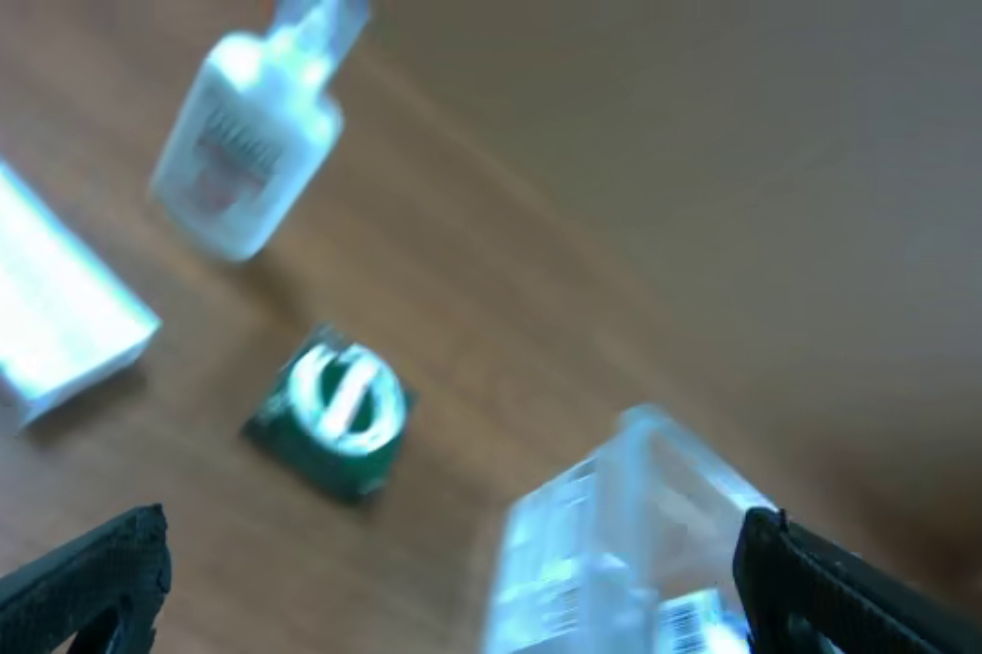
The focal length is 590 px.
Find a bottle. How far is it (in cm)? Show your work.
Position in the image: (259, 124)
Edge pixels: (195, 83), (331, 147)
Apparent size = sqrt((331 - 195)^2 + (147 - 83)^2) = 150 px
Physical size ≈ 6.2 cm
Depth = focal length * physical size / apparent size = 590 * 6.2 / 150 = 24.4 cm
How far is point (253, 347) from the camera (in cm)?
28.4
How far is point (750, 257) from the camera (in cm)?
63.5
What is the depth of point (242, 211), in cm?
28.0
